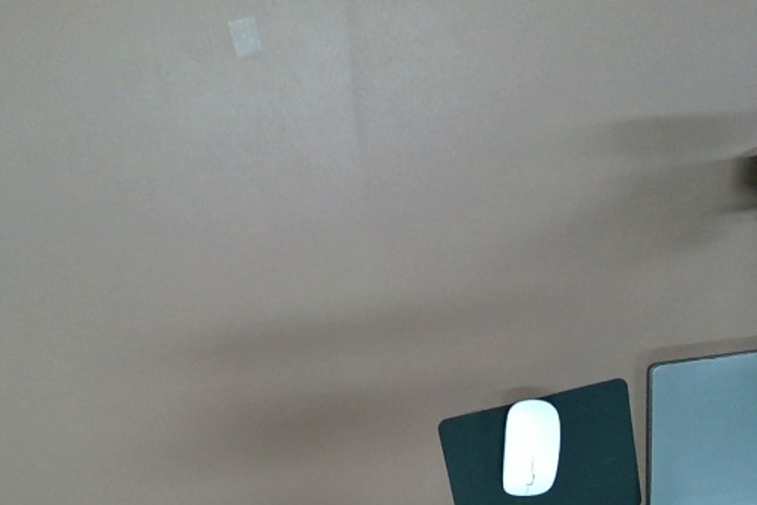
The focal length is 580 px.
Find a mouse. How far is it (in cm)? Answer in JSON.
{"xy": [532, 427], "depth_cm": 61.1}
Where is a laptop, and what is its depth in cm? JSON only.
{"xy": [733, 417], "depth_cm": 61.9}
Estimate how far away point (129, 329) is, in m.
0.594
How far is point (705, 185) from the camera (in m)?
0.562
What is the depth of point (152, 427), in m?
0.622
